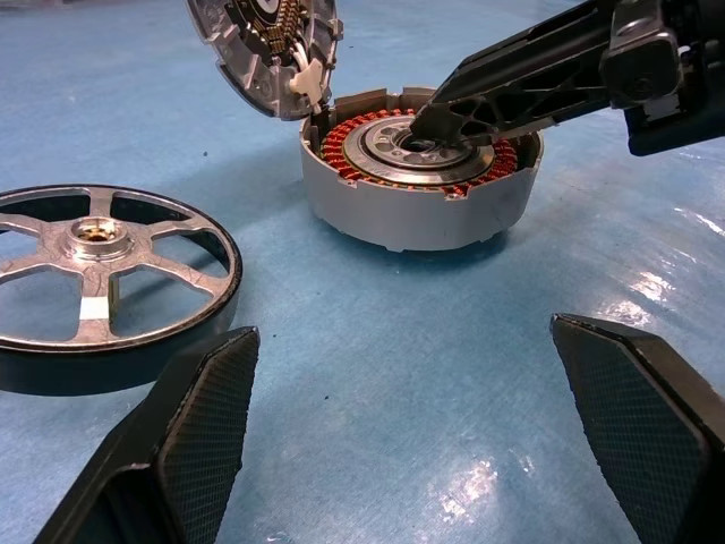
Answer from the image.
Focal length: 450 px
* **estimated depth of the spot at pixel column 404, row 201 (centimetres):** 14.7
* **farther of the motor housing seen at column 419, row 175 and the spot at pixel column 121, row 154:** spot at pixel column 121, row 154
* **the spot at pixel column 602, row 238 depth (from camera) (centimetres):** 18.9
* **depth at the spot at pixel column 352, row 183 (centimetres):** 15.1
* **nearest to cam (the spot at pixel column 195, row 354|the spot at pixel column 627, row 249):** spot at pixel column 195, row 354
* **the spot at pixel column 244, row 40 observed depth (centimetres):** 14.8
